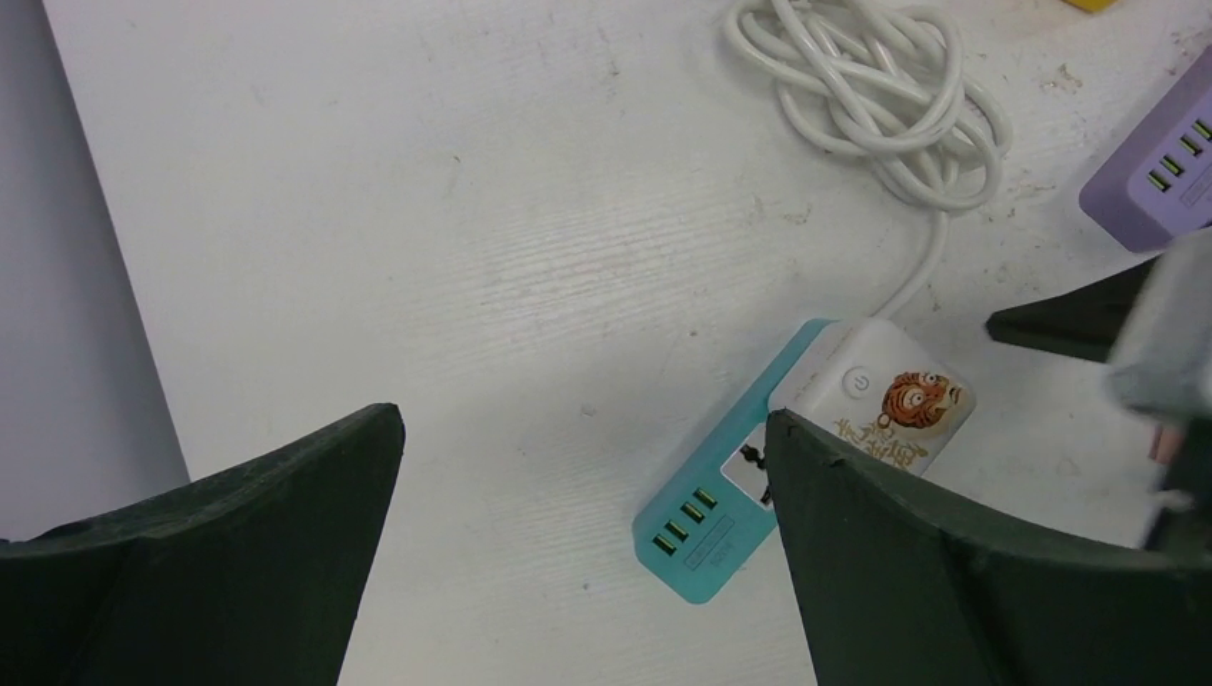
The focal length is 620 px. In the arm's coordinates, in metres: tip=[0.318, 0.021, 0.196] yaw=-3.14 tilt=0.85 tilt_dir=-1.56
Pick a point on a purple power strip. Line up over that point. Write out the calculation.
Purple power strip: pixel (1146, 196)
Going straight down, the gripper lands at: (601, 370)
Gap right in the image ≈ 0.265 m
Gap up in the image ≈ 0.089 m
Image right, in the arm's axes = (cos(yaw), sin(yaw)) = (cos(-3.14), sin(-3.14)) = (-1.000, -0.002)
Image up, in the arm's axes = (-sin(yaw), cos(yaw)) = (0.002, -1.000)
Move = gap right × image right + gap up × image up = 0.265 × (-1.000, -0.002) + 0.089 × (0.002, -1.000) = (-0.265, -0.090) m
New position = tip + move = (0.318, 0.021) + (-0.265, -0.090) = (0.053, -0.069) m
Length of the move = √((-0.265)² + (-0.090)²) = 0.280 m
Lined up before moving (within 0.02 m)? 0.280 ≥ 0.02, so no
